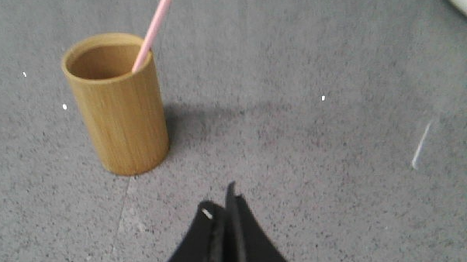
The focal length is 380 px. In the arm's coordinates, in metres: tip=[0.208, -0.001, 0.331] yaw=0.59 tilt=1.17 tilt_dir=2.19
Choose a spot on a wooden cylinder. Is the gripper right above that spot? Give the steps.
Wooden cylinder: pixel (119, 101)
Spot straight below the gripper: below the image
Gap right in the image ≈ -0.099 m
Gap up in the image ≈ 0.200 m
Image right, in the arm's axes = (cos(yaw), sin(yaw)) = (cos(0.59), sin(0.59)) = (0.831, 0.556)
Image up, in the arm's axes = (-sin(yaw), cos(yaw)) = (-0.556, 0.831)
Move = gap right × image right + gap up × image up = -0.099 × (0.831, 0.556) + 0.200 × (-0.556, 0.831) = (-0.193, 0.111) m
New position = tip + move = (0.208, -0.001) + (-0.193, 0.111) = (0.015, 0.110) m
Length of the move = √((-0.193)² + 0.111²) = 0.223 m
Lined up (within 0.02 m)? 0.223 ≥ 0.02, so no
